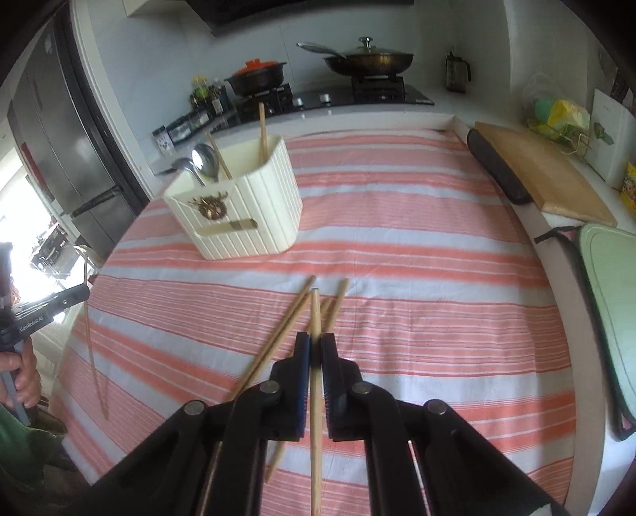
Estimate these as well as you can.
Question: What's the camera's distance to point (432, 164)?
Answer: 40.4 cm

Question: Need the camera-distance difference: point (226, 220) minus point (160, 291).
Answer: -4.9 cm

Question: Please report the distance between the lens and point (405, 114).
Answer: 49.8 cm

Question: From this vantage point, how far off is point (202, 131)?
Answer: 78.4 cm

